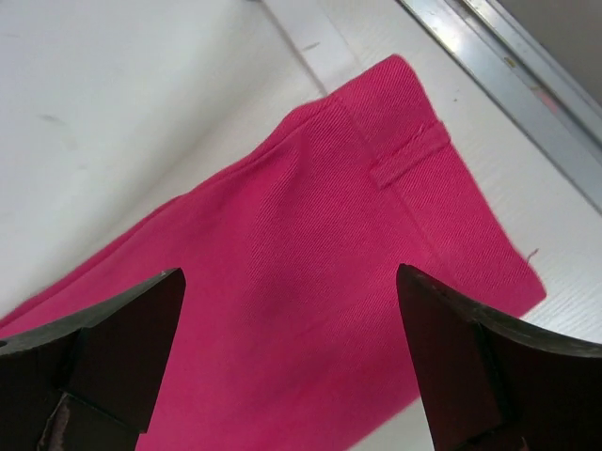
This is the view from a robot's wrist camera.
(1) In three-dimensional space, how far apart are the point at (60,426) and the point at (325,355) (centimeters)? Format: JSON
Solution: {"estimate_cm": 20.3}
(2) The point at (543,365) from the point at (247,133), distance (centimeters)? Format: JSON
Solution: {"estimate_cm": 25.4}
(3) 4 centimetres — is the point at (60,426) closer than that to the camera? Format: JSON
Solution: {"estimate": false}
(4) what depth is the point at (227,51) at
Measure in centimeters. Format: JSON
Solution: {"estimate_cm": 28.3}
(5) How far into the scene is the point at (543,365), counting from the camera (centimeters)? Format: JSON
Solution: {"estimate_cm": 6.0}
